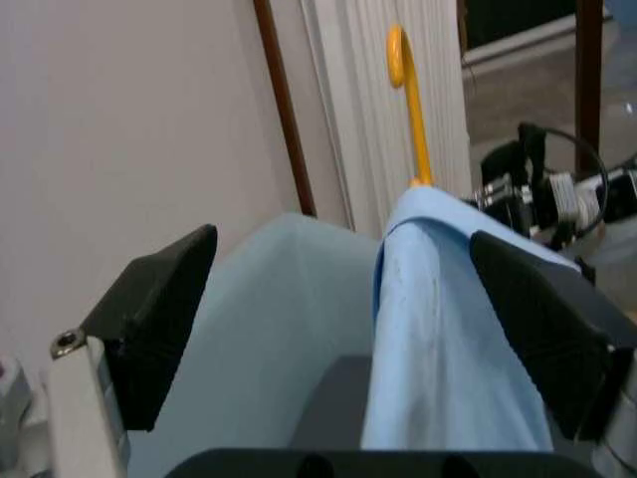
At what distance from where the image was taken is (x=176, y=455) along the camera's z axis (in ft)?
1.938
